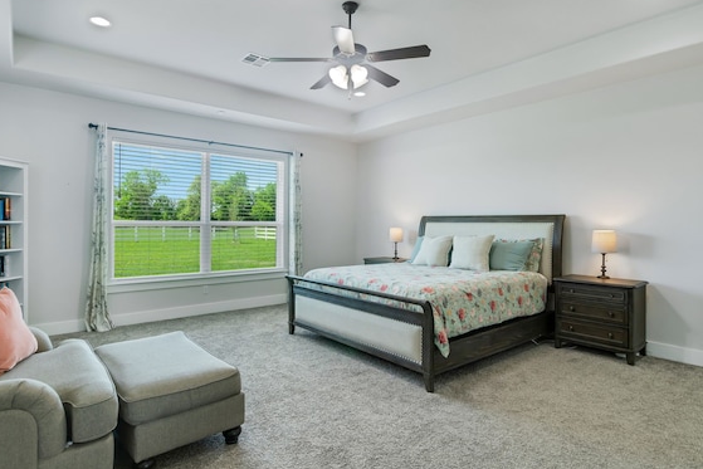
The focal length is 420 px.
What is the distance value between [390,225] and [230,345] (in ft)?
11.0

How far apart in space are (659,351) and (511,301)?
1.48 metres

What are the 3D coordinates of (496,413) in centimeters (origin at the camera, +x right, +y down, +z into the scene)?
(95, 117, 280)

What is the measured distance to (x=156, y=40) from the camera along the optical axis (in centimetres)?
394

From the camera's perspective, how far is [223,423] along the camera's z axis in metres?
2.34

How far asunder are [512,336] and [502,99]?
261cm

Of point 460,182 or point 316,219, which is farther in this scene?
point 316,219

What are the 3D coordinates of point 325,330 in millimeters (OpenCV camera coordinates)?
(-266, 960, 4269)

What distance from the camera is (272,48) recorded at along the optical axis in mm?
4102

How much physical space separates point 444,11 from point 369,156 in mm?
3853

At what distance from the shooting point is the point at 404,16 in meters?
3.46

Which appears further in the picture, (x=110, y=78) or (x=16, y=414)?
(x=110, y=78)

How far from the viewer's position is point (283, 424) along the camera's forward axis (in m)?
2.65

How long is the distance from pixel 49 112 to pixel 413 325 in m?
4.48

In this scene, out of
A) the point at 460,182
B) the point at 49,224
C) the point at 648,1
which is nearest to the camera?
the point at 648,1

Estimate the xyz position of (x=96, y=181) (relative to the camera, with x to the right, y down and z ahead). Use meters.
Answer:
(-2.93, -0.61, 4.85)

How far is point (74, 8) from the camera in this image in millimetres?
3334

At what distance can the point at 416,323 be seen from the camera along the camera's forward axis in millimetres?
3252

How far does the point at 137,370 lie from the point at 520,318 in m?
3.28

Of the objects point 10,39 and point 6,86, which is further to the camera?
point 6,86

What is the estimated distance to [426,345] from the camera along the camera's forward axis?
124 inches

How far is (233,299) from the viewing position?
239 inches

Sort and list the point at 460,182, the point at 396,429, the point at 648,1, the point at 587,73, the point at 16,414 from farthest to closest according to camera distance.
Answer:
the point at 460,182
the point at 587,73
the point at 648,1
the point at 396,429
the point at 16,414
